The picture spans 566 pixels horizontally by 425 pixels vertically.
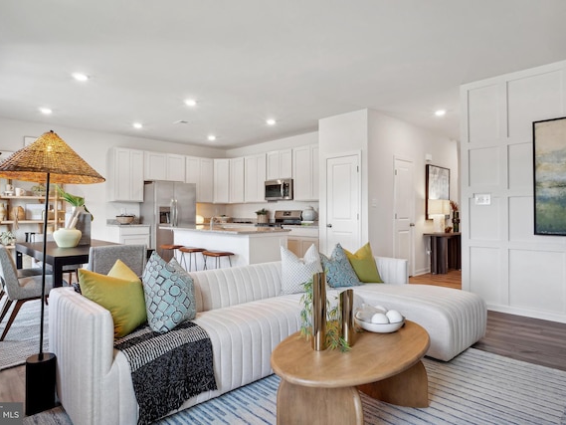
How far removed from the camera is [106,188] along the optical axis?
22.6ft

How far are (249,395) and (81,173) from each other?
1.75 meters

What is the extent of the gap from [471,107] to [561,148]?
42.7 inches

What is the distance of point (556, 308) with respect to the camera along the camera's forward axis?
3.89 metres

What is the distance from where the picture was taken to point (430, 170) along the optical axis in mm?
6793

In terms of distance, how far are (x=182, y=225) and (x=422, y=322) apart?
17.8ft

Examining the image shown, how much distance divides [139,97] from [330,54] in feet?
8.88

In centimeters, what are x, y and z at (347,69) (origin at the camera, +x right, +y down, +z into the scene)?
(71, -158, 403)

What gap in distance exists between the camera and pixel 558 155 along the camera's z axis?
3.82 m

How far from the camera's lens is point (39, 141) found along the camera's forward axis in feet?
7.30

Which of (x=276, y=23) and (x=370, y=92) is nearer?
(x=276, y=23)

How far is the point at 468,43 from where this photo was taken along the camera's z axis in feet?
11.3

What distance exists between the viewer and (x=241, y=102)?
517cm

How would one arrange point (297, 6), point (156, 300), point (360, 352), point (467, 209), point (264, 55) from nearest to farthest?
1. point (360, 352)
2. point (156, 300)
3. point (297, 6)
4. point (264, 55)
5. point (467, 209)

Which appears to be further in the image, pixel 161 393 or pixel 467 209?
pixel 467 209

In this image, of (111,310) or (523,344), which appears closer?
(111,310)

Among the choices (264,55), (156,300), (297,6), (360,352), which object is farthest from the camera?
(264,55)

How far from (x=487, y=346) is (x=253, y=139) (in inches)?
234

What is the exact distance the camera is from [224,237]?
5239 mm

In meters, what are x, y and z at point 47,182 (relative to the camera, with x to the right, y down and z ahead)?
(-1.50, -0.19, 2.28)

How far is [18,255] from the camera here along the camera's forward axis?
453 cm

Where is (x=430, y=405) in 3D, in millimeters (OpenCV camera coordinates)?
(841, 1105, 2112)

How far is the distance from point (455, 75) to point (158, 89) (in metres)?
3.57
